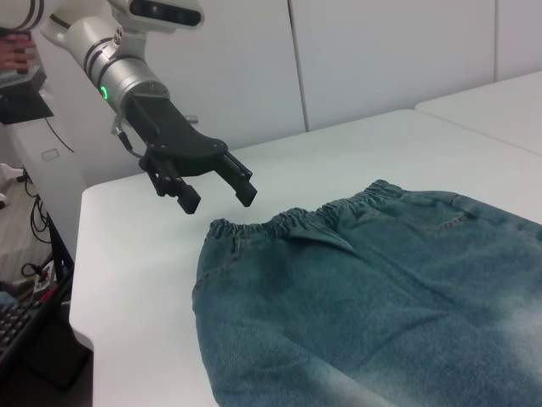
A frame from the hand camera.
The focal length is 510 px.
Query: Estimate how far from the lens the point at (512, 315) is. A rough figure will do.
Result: 0.41m, roughly.
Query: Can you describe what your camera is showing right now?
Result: A robot arm with a black two-fingered gripper hovers over a blue denim garment with an elastic waist, laid on a white table.
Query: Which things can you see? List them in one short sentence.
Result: I can see a robot arm with a black gripper, a denim garment, a white table, part of a keyboard and some cables.
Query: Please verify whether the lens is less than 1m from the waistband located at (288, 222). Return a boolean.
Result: True
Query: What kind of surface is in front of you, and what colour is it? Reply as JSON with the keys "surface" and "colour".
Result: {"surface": "table", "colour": "white"}
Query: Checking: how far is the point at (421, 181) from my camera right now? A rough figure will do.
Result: Close to 0.66m.
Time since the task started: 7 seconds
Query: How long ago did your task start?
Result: 7 seconds ago
